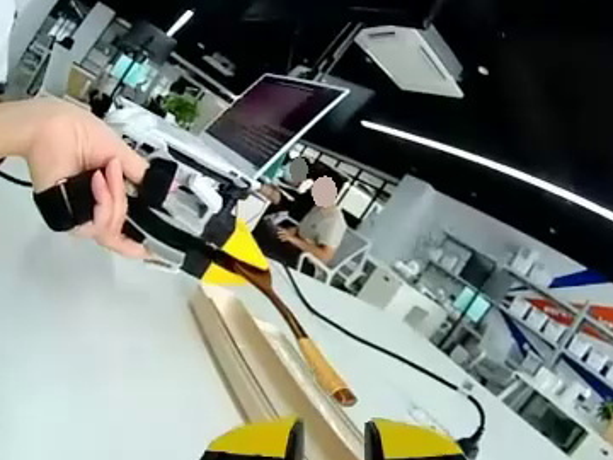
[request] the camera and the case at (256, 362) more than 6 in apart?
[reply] yep
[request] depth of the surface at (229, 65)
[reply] 513.3 cm.
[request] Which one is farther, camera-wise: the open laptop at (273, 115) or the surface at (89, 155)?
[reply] I think the open laptop at (273, 115).
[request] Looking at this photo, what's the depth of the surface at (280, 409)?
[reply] It's roughly 25.0 cm from the lens.
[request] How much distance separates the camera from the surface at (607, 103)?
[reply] About 201.2 cm from the camera.
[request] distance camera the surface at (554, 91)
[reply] Close to 240.7 cm.
